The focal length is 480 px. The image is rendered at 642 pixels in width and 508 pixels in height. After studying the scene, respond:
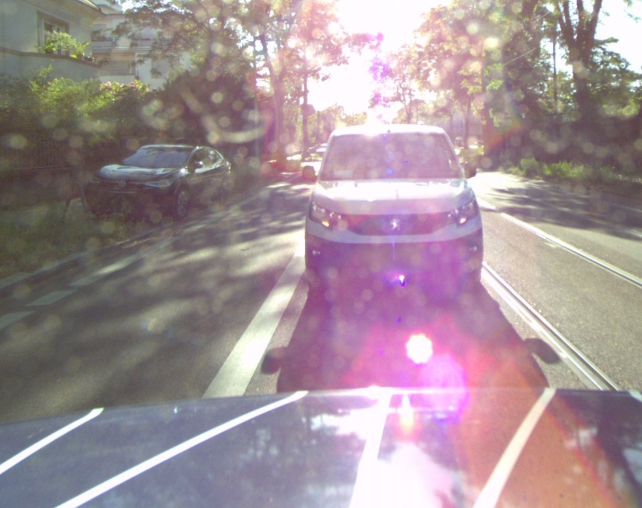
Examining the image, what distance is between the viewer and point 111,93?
2239 cm

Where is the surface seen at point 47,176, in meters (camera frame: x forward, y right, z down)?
(13.29, -6.87, -2.08)

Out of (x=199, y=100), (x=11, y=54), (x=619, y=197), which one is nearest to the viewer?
(x=619, y=197)

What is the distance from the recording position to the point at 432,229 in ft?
13.9

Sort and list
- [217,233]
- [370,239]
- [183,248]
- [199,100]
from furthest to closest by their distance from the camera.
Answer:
[199,100] → [217,233] → [183,248] → [370,239]

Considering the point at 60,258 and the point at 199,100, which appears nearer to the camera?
the point at 60,258

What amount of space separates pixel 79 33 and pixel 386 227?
78.4ft

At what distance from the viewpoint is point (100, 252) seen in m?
8.38

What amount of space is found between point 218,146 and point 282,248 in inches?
815

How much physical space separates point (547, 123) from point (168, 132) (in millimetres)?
21409

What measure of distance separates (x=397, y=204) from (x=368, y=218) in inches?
15.1

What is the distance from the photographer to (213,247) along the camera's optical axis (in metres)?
8.68

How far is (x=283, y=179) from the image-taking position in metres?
23.1

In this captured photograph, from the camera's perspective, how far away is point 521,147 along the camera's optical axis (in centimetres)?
2982

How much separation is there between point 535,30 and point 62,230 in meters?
37.2

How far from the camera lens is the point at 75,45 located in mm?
20271

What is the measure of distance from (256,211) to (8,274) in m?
6.57

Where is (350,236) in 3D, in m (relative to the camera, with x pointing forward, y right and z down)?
(4.39, 0.29, -0.17)

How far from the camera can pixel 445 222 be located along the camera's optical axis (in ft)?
14.1

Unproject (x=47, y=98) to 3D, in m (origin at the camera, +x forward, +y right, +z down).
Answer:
(18.17, -9.73, -5.66)

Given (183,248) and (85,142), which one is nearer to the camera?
(183,248)

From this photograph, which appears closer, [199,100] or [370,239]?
[370,239]

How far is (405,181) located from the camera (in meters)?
6.27
